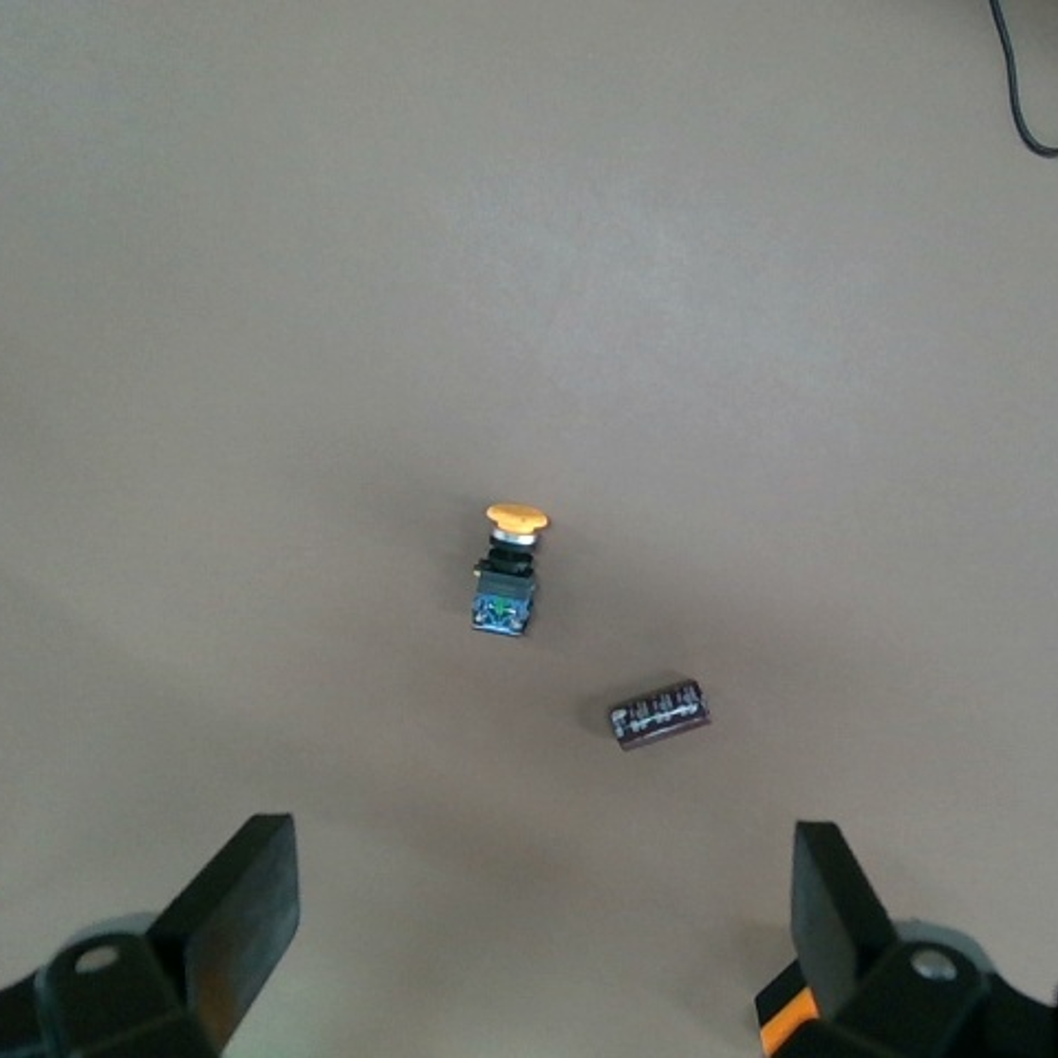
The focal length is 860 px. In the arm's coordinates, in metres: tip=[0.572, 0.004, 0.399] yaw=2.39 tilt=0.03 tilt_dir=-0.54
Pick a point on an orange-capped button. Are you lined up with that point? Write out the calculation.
Orange-capped button: pixel (508, 569)
Going straight down, the gripper lands at: (605, 548)
Offset right in the picture ≈ -0.060 m
Offset up in the picture ≈ -0.010 m
Picture right, in the arm's axes = (cos(yaw), sin(yaw)) = (cos(2.39), sin(2.39)) = (-0.731, 0.683)
Picture up, in the arm's axes = (-sin(yaw), cos(yaw)) = (-0.683, -0.731)
Move = offset right × picture right + offset up × picture up = -0.060 × (-0.731, 0.683) + (-0.010) × (-0.683, -0.731) = (0.051, -0.034) m
New position = tip + move = (0.572, 0.004) + (0.051, -0.034) = (0.623, -0.030) m
Length of the move = √(0.051² + (-0.034)²) = 0.061 m
Lined up (within 0.02 m)? 0.061 ≥ 0.02, so no
